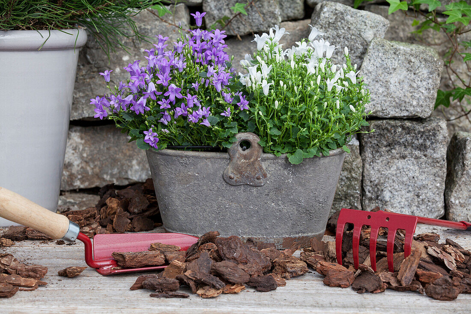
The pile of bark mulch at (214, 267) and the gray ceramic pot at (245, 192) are 13.3 cm apart.
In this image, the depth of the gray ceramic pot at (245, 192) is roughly 89.5 cm.
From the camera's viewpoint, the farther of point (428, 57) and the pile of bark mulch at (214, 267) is point (428, 57).
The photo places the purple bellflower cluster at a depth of 86.5 cm.
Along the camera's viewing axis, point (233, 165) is 88.4 cm out.
